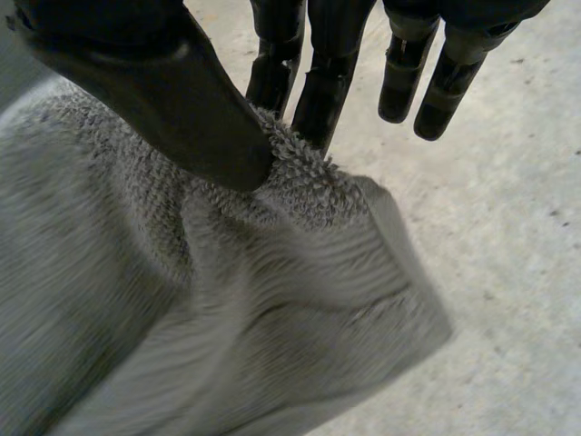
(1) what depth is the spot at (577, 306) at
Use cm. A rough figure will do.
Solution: 53
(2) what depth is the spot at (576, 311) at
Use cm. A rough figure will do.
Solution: 52
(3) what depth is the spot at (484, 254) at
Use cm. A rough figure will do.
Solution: 57
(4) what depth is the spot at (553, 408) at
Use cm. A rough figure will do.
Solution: 49
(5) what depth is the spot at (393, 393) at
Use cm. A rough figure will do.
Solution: 53
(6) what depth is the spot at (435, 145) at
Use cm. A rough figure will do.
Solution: 65
